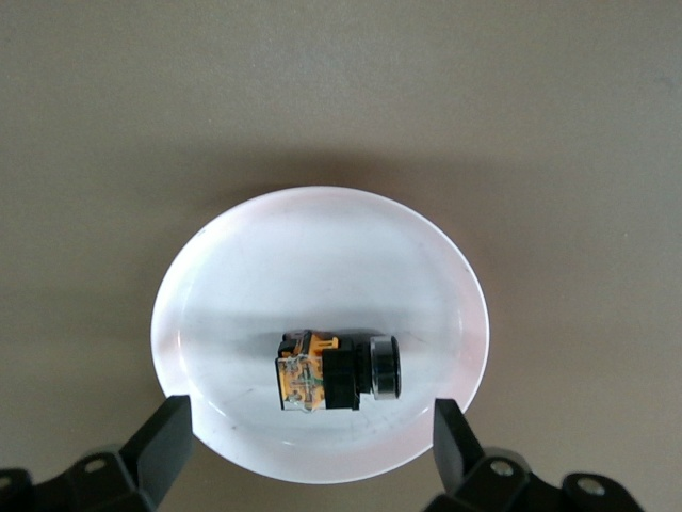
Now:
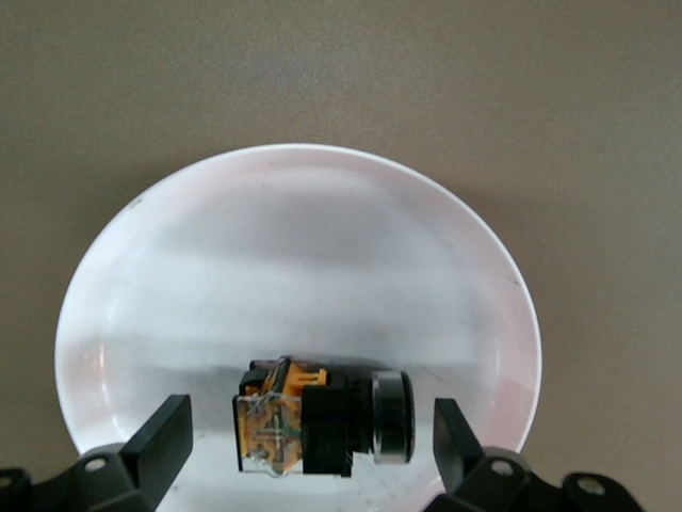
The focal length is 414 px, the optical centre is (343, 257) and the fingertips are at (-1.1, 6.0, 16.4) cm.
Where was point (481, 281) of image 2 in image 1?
[445, 269]
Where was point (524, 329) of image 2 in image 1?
[477, 303]
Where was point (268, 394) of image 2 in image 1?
[298, 355]
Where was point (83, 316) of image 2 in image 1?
[166, 310]
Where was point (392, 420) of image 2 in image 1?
[385, 370]
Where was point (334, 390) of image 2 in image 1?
[344, 351]
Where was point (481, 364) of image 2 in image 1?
[448, 327]
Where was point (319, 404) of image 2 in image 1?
[334, 362]
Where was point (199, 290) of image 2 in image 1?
[244, 285]
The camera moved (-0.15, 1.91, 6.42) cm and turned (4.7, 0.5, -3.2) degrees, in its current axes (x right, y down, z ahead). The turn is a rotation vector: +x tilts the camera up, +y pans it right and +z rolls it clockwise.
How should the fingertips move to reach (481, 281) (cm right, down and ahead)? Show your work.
Match in image 1: (445, 269)
Lens distortion: small
Without the rotation = (445, 269) rotated by (-4.7, -0.5, 3.2) degrees = (440, 309)
Disparity in x = 440 - 481 = -41 px
Pixels from centre = 440 - 343 = 97 px
Depth = (focal length × move right - pixels from centre × move ahead) / disparity = (414 × (-0.15) - 97 × 6.42) / (-41) = (-62.1 - 622.74) / (-41) = -684.84 / (-41) = 16.7 cm
Right of the camera = (x - centre x) × depth / focal length = (481 - 343) × 16.7 / 414 = 5.6 cm
Down from the camera = (y - centre y) × depth / focal length = (281 - 257) × 16.7 / 414 = 1.0 cm
From the fingertips = (right, down, depth) - fingertips = (5.6, 1.0, 16.7) - (-1.1, 6.0, 16.4) = (6.7, -5.0, 0.3) cm
Between the fingers? no
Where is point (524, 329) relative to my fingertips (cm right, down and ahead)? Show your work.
Match in image 1: (477, 303)
Lens distortion: small
Without the rotation = (477, 303) rotated by (-4.7, -0.5, 3.2) degrees = (471, 345)
Disparity in x = 471 - 524 = -53 px
Pixels from centre = 471 - 343 = 128 px
Depth = (focal length × move right - pixels from centre × move ahead) / disparity = (414 × (-0.15) - 128 × 6.42) / (-53) = (-62.1 - 821.76) / (-53) = -883.86 / (-53) = 16.7 cm
Right of the camera = (x - centre x) × depth / focal length = (524 - 343) × 16.7 / 414 = 7.3 cm
Down from the camera = (y - centre y) × depth / focal length = (329 - 257) × 16.7 / 414 = 2.9 cm
From the fingertips = (right, down, depth) - fingertips = (7.3, 2.9, 16.7) - (-1.1, 6.0, 16.4) = (8.4, -3.1, 0.3) cm
Between the fingers? no
